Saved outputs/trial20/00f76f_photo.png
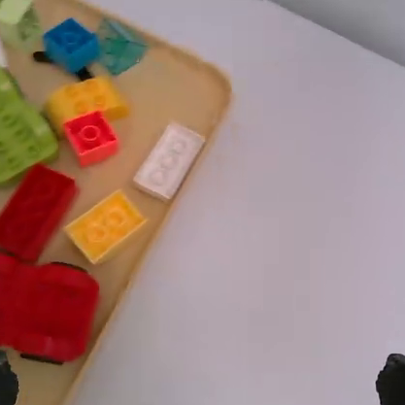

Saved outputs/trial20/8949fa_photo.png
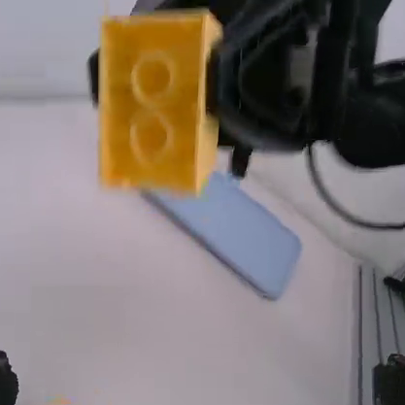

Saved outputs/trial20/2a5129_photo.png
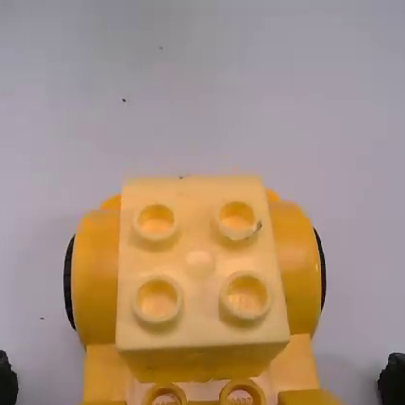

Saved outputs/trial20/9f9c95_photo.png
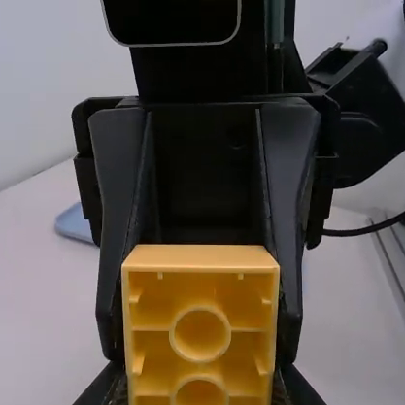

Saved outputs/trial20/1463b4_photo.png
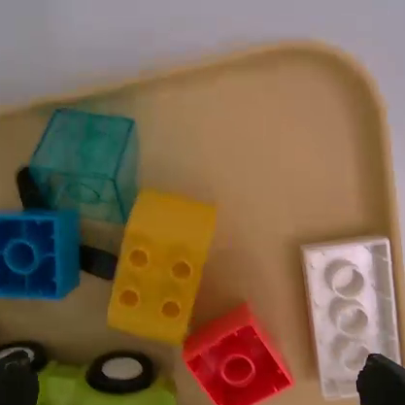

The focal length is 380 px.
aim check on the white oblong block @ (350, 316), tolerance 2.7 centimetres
Nope.

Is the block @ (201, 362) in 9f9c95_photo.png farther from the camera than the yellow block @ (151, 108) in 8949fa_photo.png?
Nope.

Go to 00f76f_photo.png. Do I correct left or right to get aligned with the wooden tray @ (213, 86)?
Right.

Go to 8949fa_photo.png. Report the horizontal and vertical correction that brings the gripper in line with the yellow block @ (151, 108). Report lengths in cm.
Left 1.3 centimetres and up 5.8 centimetres.

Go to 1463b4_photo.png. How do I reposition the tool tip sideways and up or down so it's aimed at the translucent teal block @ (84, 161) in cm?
Left 4.0 centimetres and up 3.7 centimetres.

